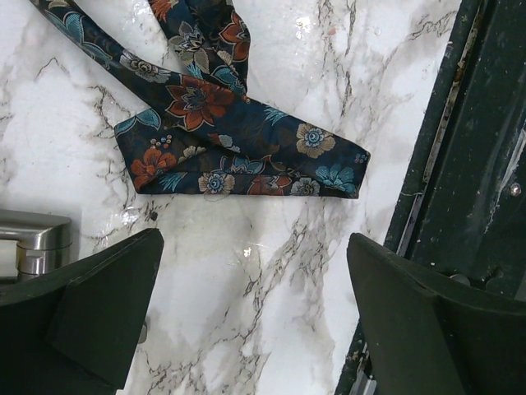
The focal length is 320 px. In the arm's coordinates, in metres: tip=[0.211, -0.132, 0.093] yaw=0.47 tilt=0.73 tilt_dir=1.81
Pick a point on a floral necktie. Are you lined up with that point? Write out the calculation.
Floral necktie: pixel (205, 139)
Going straight down, the gripper lands at: (234, 209)
Gap right in the picture ≈ -0.018 m
Gap up in the picture ≈ 0.048 m
Picture right, in the arm's axes = (cos(yaw), sin(yaw)) = (cos(0.47), sin(0.47)) = (0.892, 0.453)
Picture up, in the arm's axes = (-sin(yaw), cos(yaw)) = (-0.453, 0.892)
Move = gap right × picture right + gap up × picture up = -0.018 × (0.892, 0.453) + 0.048 × (-0.453, 0.892) = (-0.038, 0.035) m
New position = tip + move = (0.211, -0.132) + (-0.038, 0.035) = (0.173, -0.097) m
Length of the move = √((-0.038)² + 0.035²) = 0.052 m
Lined up (within 0.02 m)? 0.052 ≥ 0.02, so no
